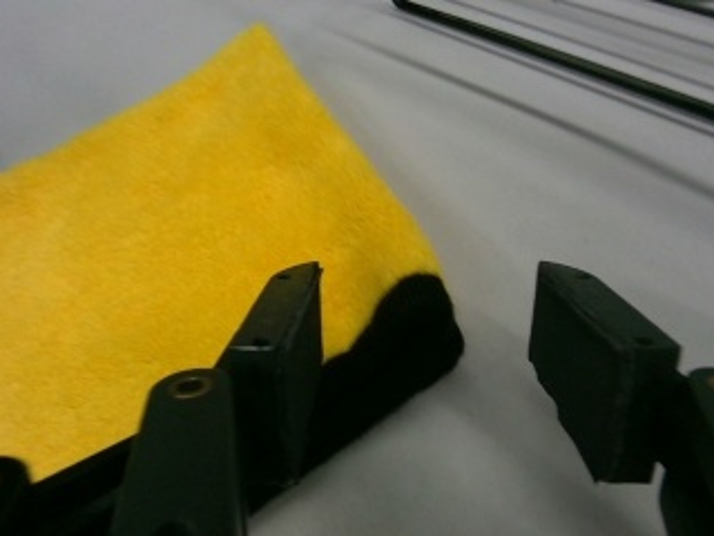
* **the surface at x=331, y=193 to the cloth seen at x=134, y=257 dist:** 7.0 cm
* **camera depth of the surface at x=697, y=262:** 12.5 cm
* **the cloth seen at x=134, y=257 camera distance:** 16.7 cm
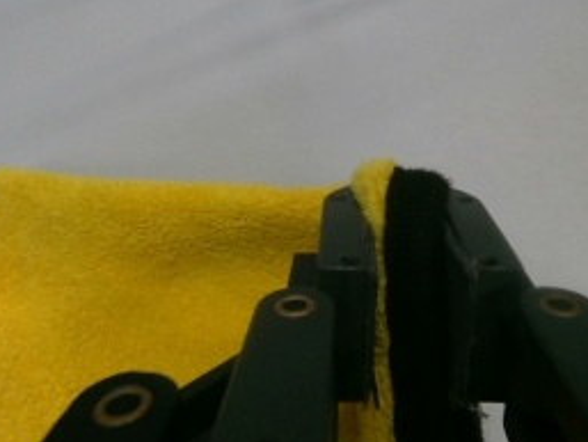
* **the yellow cloth seen at x=94, y=294 to the surface at x=499, y=42 dist:** 18.5 cm
* **camera depth of the yellow cloth seen at x=94, y=294:** 14.7 cm
* **the surface at x=465, y=273 camera distance:** 7.5 cm
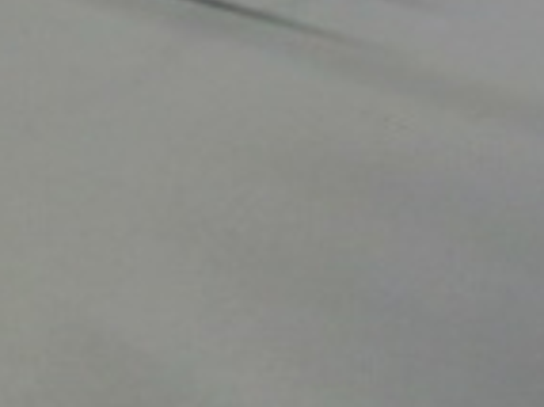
* **the surface at x=218, y=169 to the surface at x=17, y=207 dist:** 4.8 cm
* **camera depth of the surface at x=279, y=245:** 17.8 cm
* **the surface at x=302, y=51 camera distance:** 22.2 cm
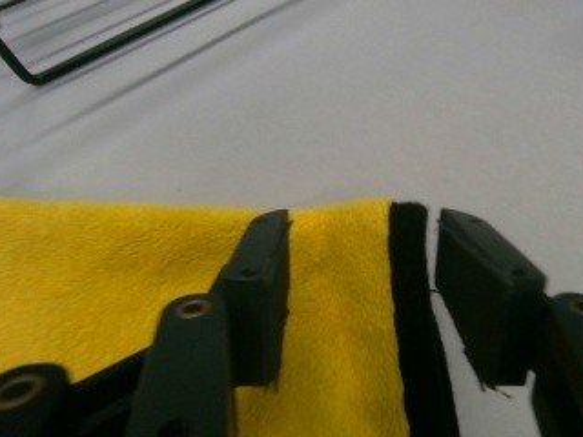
* **the surface at x=556, y=201 to the rack seen at x=75, y=60 dist:** 21.3 cm
* **camera depth of the surface at x=467, y=250:** 8.0 cm
* **the rack seen at x=75, y=60 camera distance:** 18.1 cm
